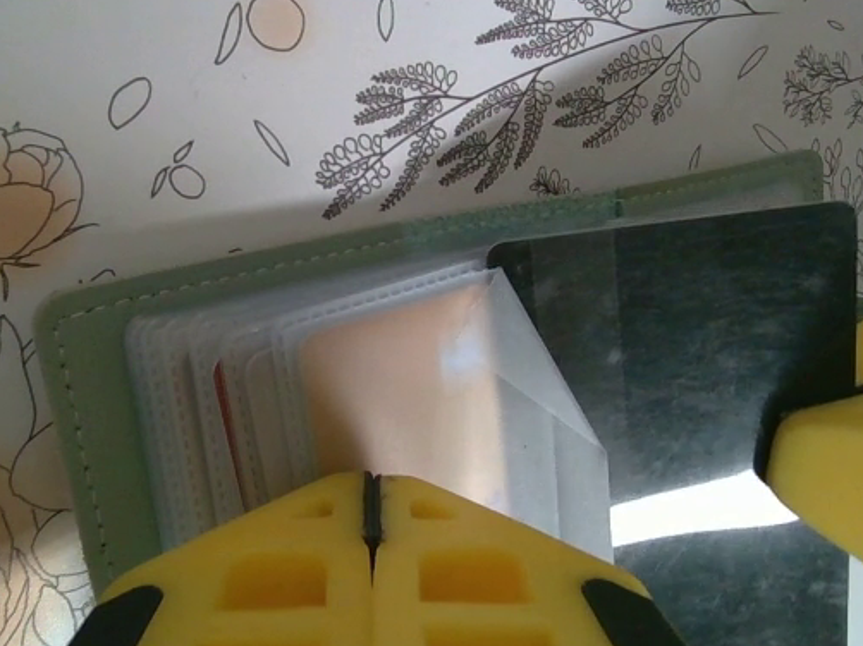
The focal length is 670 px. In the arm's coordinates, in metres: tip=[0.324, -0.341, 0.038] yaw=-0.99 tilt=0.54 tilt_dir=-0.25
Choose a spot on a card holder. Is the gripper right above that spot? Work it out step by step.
Card holder: pixel (79, 401)
Spot straight below the gripper: (315, 453)
Offset right in the picture ≈ -0.036 m
Offset up in the picture ≈ 0.014 m
Picture right, in the arm's axes = (cos(yaw), sin(yaw)) = (cos(-0.99), sin(-0.99)) = (0.549, -0.836)
Picture up, in the arm's axes = (-sin(yaw), cos(yaw)) = (0.836, 0.549)
Move = offset right · picture right + offset up · picture up = -0.036 · (0.549, -0.836) + 0.014 · (0.836, 0.549) = (-0.008, 0.038) m
Goal = tip + move = (0.324, -0.341) + (-0.008, 0.038) = (0.316, -0.303) m
Length of the move = √((-0.008)² + 0.038²) = 0.039 m
Lined up (within 0.02 m)? 0.039 ≥ 0.02, so no
